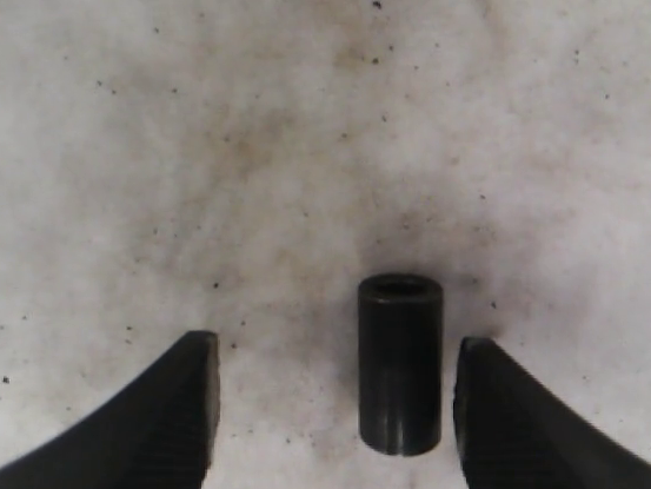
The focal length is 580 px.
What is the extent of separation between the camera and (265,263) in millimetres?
130

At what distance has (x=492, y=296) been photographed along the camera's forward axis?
13.2 centimetres

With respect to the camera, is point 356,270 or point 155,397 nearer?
point 155,397

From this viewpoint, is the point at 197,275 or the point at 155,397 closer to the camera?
the point at 155,397

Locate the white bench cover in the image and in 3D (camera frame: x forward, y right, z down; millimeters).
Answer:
(127, 126), at (122, -42, -25)

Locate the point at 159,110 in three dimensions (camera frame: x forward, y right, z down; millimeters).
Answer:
(121, -35, -28)

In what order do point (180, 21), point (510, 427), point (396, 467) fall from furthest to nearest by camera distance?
1. point (396, 467)
2. point (180, 21)
3. point (510, 427)

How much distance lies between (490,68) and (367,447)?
9.1cm

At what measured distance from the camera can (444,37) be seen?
11.7cm

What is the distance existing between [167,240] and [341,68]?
0.05m

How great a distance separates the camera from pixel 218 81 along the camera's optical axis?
0.12 metres

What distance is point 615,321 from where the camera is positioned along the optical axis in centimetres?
13.3

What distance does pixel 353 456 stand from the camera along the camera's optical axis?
0.469 feet

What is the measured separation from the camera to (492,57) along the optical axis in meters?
0.12

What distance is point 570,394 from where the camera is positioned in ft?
0.45

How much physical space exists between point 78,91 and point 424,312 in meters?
0.09

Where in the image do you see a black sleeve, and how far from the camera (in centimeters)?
(399, 363), 12.1 centimeters

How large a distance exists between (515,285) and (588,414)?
0.04 meters

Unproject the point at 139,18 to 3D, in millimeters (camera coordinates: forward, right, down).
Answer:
(116, -38, -46)
